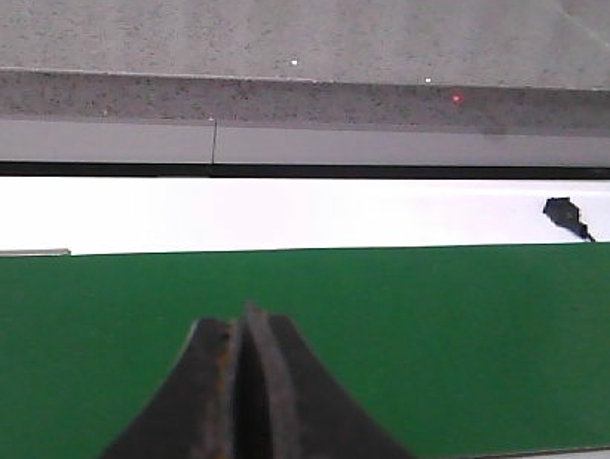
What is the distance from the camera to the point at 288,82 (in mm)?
573

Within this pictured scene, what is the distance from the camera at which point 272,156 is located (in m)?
0.63

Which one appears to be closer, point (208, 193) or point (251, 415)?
point (251, 415)

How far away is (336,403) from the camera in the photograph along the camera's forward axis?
0.09m

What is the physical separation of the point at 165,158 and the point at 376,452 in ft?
1.81

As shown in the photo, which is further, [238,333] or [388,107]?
[388,107]

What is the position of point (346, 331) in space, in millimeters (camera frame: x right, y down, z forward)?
(22, 55, 398)

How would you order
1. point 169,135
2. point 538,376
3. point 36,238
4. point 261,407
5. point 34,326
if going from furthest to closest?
point 169,135 → point 36,238 → point 538,376 → point 34,326 → point 261,407

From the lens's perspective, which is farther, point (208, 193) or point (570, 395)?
point (208, 193)

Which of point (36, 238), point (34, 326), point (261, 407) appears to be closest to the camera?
point (261, 407)

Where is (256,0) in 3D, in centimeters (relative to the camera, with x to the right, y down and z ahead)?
(-4.8, -22.5, 70.8)

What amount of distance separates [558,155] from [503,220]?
10.9 cm

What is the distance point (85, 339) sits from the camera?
36.4 cm

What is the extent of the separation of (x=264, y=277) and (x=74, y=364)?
0.12m

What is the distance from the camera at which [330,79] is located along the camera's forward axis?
581 millimetres

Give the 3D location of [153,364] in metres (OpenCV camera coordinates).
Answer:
(-0.075, 0.067, 0.358)

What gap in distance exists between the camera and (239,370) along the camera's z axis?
4.30 inches

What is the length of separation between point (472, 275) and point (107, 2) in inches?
16.72

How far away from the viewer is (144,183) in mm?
601

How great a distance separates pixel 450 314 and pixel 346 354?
0.07m

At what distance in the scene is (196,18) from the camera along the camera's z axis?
650 mm

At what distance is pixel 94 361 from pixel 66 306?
43 millimetres

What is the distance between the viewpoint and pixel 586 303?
444mm
